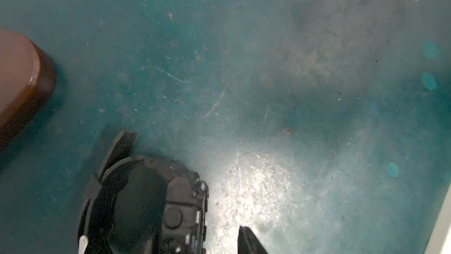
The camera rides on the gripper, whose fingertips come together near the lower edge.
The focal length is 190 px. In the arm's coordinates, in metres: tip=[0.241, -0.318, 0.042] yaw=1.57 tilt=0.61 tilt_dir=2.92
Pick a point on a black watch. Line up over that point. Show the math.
Black watch: at (182, 216)
Spot straight below the gripper: (198, 237)
Gap right in the picture ≈ -0.010 m
Gap up in the picture ≈ 0.016 m
Picture right, in the arm's axes = (cos(yaw), sin(yaw)) = (cos(1.57), sin(1.57)) = (0.001, 1.000)
Picture up, in the arm's axes = (-sin(yaw), cos(yaw)) = (-1.000, 0.001)
Move = gap right × picture right + gap up × picture up = -0.010 × (0.001, 1.000) + 0.016 × (-1.000, 0.001) = (-0.016, -0.010) m
Target = tip + move = (0.241, -0.318) + (-0.016, -0.010) = (0.225, -0.328) m
Distance to move = √((-0.016)² + (-0.010)²) = 0.019 m
Lined up already (within 0.02 m)? 0.019 < 0.02, so yes
